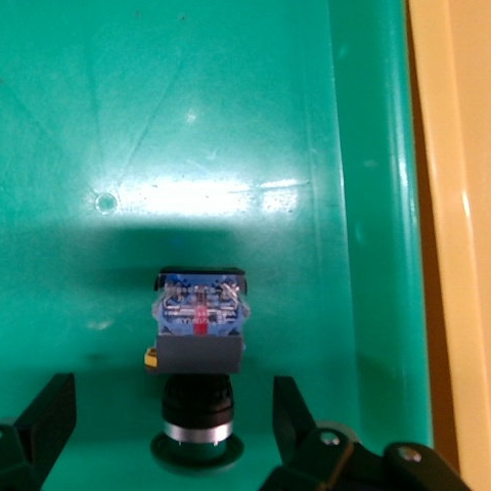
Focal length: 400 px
What advance is still needed to bring the fingertips level with the green tray at (70, 148)? I need it in cm. Number only.
=> 2
Could you tell me how far to the left or right the green tray at (70, 148) is from the fingers? I need it in cm.
=> left by 5
Up or down relative to the camera picture to get the arm pointing at the green tray at (70, 148)?
=> up
